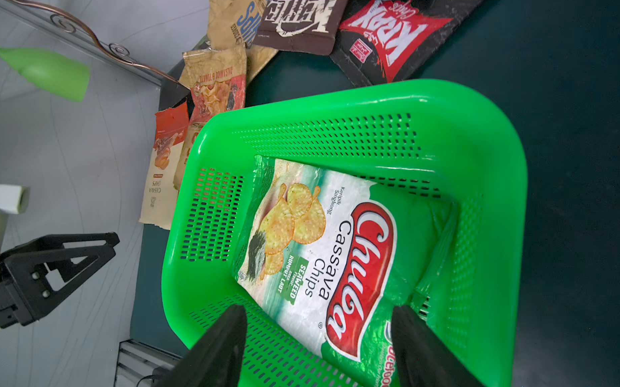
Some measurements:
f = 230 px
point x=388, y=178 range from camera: 24.6 centimeters.
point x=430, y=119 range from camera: 16.6 centimeters.
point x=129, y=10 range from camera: 55.9 centimeters.
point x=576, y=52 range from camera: 18.5 centimeters.
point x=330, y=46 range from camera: 32.7 centimeters.
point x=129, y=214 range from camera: 63.3 centimeters.
